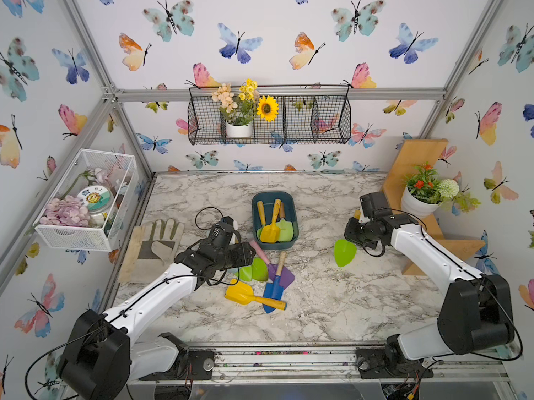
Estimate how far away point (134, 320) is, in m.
0.443
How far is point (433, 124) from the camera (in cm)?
103.2
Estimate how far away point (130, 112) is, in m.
1.033
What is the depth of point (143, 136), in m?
1.111
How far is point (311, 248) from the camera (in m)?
0.992
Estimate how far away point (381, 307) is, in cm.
86.1
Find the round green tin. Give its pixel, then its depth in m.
(96, 198), 0.667 m
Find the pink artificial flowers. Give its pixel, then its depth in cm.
(77, 216), 61.2 cm
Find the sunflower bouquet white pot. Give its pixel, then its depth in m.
(239, 105), 0.879 m
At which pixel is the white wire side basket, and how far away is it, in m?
(90, 205), 0.654 m
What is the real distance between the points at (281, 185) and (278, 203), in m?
0.143
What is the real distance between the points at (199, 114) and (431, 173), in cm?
82.8
